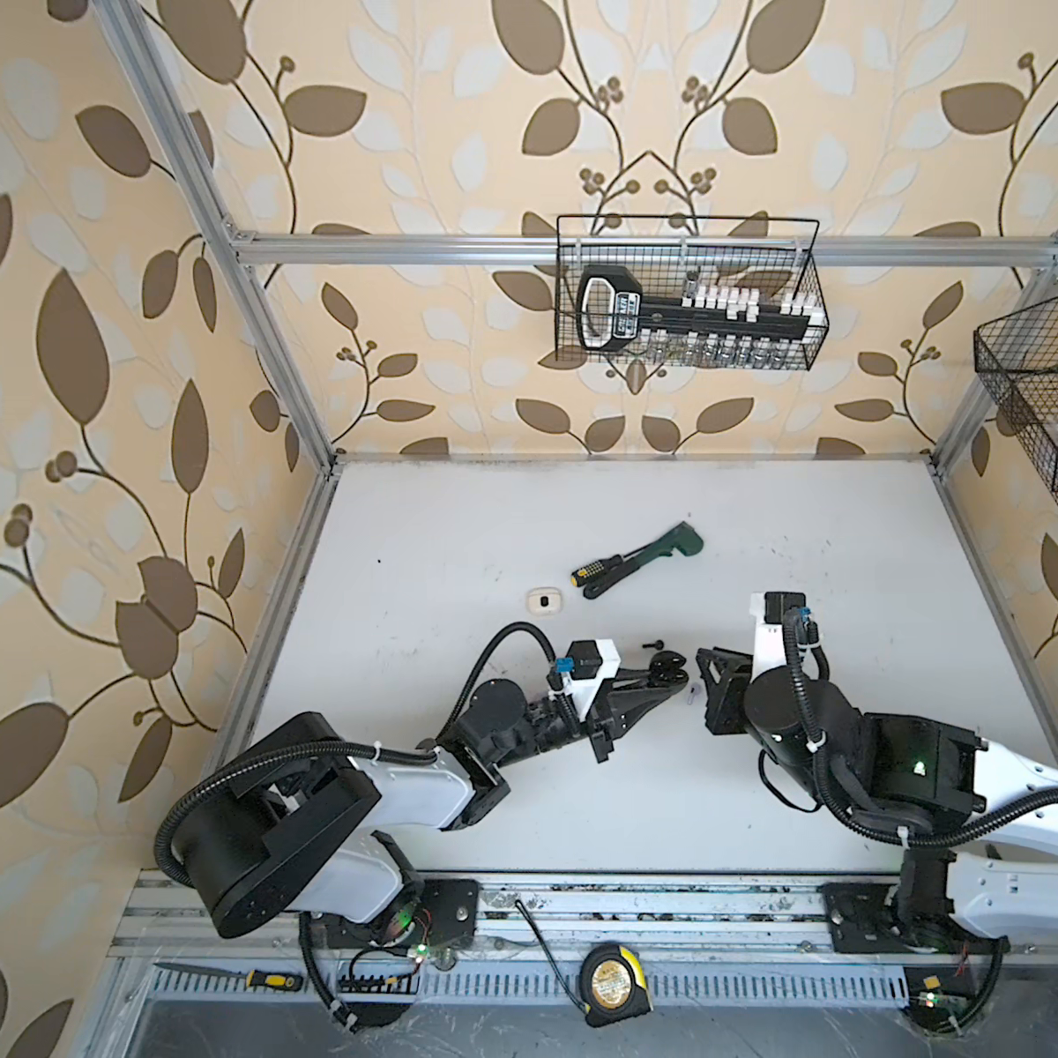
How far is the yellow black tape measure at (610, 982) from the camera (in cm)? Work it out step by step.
Physical size: about 7.6 cm
Endpoints: (576, 994), (645, 971)
Apparent size = sqrt((645 - 576)^2 + (994 - 971)^2) = 73 px
Focal length: about 650 px
Distance = focal length * physical size / apparent size = 650 * 7.6 / 73 = 67.7 cm
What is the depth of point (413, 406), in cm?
117.6
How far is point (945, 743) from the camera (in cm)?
49.5
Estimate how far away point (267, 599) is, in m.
1.090
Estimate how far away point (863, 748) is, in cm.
52.0
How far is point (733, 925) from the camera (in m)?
0.758
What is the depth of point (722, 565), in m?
1.075
